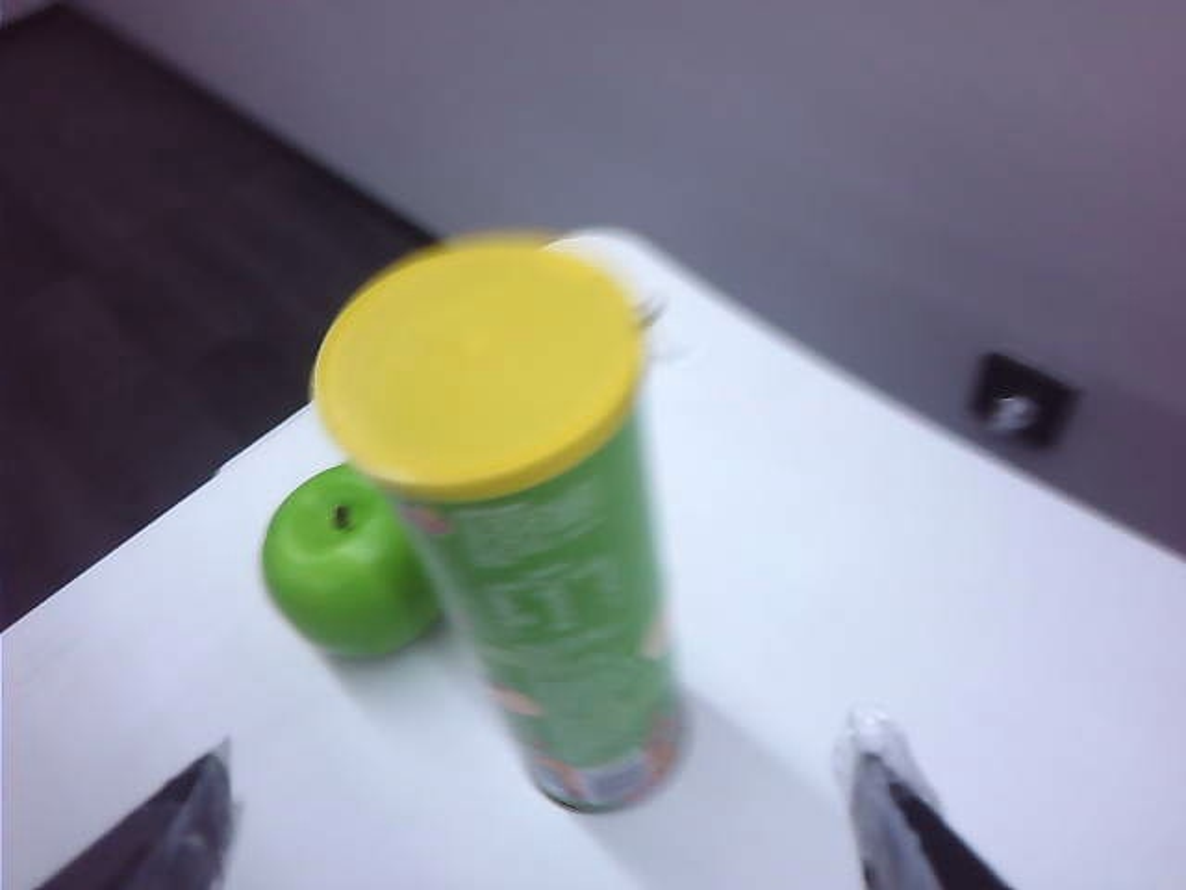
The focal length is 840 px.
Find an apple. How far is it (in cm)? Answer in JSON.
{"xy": [343, 575], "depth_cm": 32.5}
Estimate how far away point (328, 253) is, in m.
1.73
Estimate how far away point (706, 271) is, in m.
1.05
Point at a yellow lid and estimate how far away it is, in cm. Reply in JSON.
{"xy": [479, 366], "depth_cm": 17.3}
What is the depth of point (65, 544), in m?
1.33
